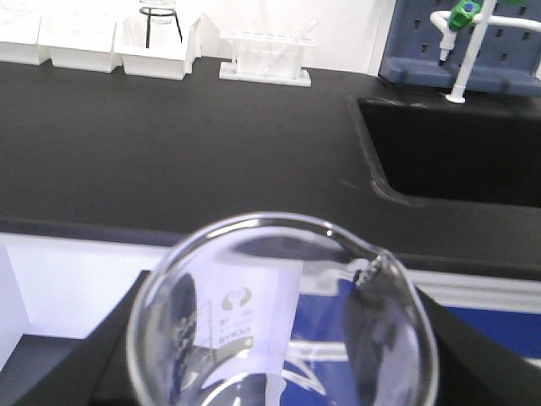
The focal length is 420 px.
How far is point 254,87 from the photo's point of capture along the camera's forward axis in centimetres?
96.2

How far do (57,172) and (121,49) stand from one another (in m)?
0.412

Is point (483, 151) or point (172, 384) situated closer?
point (172, 384)

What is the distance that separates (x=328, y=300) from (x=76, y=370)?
2.71 inches

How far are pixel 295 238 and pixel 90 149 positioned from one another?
615 millimetres

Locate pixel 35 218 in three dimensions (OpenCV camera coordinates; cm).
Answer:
(-28.1, 3.7, 51.0)

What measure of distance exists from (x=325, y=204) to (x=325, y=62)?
0.645m

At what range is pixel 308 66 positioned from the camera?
3.708 feet

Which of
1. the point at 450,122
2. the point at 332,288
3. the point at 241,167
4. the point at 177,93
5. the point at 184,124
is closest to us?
the point at 332,288

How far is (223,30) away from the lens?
1.004 meters

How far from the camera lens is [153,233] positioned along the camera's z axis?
0.509 meters

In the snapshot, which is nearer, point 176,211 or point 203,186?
point 176,211

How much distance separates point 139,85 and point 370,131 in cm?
53.1

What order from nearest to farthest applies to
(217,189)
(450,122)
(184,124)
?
(217,189)
(184,124)
(450,122)

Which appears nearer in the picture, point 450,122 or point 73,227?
point 73,227

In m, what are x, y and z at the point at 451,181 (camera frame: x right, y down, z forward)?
(0.457, -0.017, 1.057)

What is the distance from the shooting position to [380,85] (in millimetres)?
1053

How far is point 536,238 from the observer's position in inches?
22.57

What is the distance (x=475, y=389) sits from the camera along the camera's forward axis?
74 millimetres

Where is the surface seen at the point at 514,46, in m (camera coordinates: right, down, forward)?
(0.610, -0.353, 1.054)

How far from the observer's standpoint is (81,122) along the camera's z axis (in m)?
0.731

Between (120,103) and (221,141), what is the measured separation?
238mm

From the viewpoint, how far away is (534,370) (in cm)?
7.4
